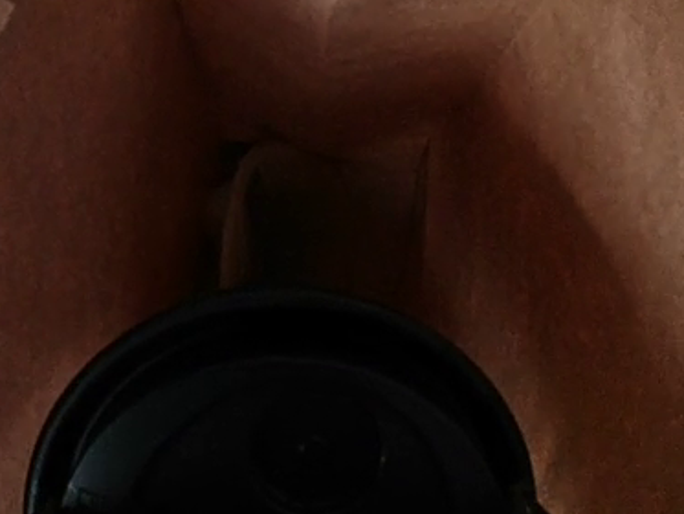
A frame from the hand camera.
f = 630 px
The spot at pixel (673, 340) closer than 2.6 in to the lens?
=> No
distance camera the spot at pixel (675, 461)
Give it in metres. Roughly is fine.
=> It's about 0.11 m away.
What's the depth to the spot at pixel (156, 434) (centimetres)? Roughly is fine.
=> 9 cm.
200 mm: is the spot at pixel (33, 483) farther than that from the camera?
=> No
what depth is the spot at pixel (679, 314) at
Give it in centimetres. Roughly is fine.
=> That's 11 cm.
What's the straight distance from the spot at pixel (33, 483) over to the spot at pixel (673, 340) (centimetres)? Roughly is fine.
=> 12 cm
